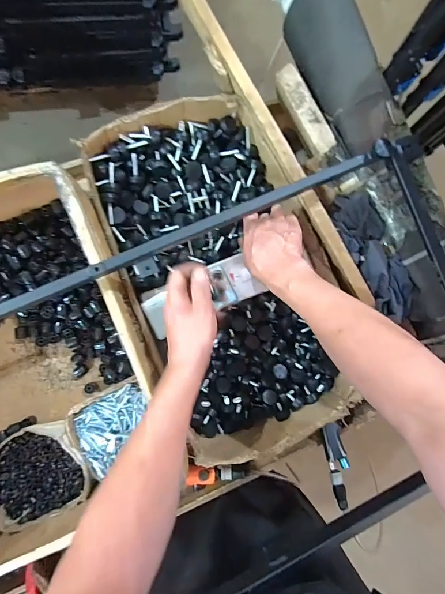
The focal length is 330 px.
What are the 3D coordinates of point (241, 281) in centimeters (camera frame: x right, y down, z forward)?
(3.4, -2.8, 61.4)

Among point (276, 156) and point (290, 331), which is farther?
point (290, 331)

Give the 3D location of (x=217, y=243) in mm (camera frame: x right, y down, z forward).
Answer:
(-10, -103, 639)

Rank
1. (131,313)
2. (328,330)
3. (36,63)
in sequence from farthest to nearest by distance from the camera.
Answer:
(36,63) → (131,313) → (328,330)

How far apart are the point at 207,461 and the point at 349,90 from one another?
25.49 inches

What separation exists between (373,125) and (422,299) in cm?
30.0

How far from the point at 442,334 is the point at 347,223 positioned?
0.777ft

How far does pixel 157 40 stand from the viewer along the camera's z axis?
1.02 m

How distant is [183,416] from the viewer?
16.62 inches

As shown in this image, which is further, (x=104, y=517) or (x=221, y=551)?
(x=221, y=551)

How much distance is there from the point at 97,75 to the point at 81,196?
971mm

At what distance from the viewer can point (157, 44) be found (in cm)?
101.9

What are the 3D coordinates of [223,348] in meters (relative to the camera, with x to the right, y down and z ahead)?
(0.003, 0.093, 0.612)

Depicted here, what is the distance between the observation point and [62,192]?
48.3 centimetres

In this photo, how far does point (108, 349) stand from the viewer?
618 mm

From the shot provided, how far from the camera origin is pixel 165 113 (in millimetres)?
582

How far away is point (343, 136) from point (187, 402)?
0.50 m

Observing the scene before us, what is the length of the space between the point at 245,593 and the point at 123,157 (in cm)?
67.8

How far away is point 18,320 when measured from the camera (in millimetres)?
618

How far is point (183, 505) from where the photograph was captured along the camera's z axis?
0.67m

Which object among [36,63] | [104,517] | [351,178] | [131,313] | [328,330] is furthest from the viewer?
[36,63]

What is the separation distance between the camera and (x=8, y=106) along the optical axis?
4.352 feet

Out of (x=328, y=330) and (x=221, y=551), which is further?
(x=221, y=551)
